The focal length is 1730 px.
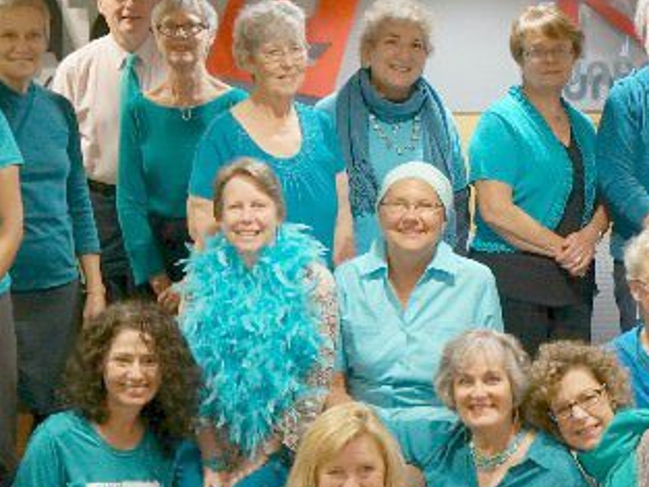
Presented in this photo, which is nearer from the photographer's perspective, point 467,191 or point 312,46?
point 467,191

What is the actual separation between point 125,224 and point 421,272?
868 mm

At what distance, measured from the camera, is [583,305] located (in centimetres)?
447

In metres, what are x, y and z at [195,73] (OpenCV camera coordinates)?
(-0.34, -0.45, 4.59)

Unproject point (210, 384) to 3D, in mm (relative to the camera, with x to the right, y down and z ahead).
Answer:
(-257, 318, 3934)

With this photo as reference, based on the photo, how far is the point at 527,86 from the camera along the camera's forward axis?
4.53 meters

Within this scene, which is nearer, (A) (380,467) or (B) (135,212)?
(A) (380,467)

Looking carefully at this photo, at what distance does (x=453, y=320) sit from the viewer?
399 cm

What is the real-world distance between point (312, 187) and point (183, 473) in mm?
793

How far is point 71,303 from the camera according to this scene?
14.5 ft

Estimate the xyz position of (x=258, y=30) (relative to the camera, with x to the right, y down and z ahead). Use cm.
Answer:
(-17, -53, 437)

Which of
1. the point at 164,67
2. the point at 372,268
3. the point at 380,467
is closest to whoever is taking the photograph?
the point at 380,467

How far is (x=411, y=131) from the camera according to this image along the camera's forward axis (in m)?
4.42

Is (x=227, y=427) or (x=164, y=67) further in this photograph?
(x=164, y=67)

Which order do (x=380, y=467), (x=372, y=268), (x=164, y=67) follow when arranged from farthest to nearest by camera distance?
(x=164, y=67), (x=372, y=268), (x=380, y=467)

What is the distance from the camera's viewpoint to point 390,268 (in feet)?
13.5

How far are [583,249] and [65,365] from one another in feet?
4.38

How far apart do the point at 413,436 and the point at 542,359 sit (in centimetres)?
33

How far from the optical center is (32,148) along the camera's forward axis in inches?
171

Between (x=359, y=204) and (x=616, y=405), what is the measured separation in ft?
3.26

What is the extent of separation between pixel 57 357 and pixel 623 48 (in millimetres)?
2182

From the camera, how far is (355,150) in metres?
4.40

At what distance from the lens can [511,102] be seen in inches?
177
